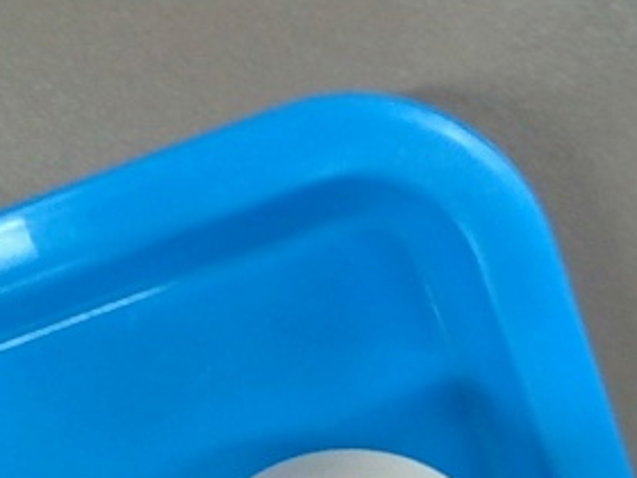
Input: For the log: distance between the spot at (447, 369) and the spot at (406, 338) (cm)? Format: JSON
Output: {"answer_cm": 1.1}
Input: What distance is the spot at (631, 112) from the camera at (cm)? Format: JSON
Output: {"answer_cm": 17.7}
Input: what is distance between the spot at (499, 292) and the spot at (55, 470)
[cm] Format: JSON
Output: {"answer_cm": 10.5}
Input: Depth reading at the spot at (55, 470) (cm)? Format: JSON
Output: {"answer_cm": 19.2}
